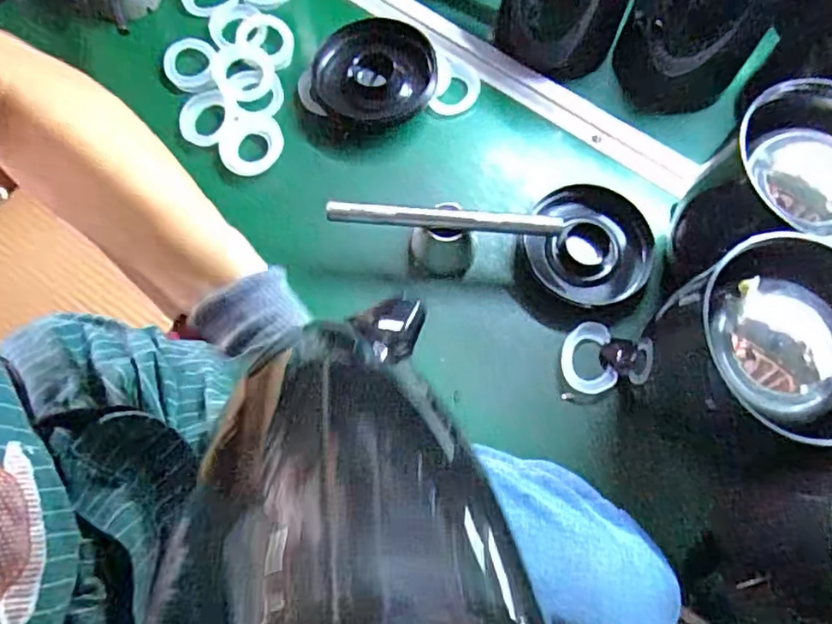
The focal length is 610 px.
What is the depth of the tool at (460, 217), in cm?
51.9
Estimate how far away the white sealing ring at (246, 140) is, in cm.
59.5
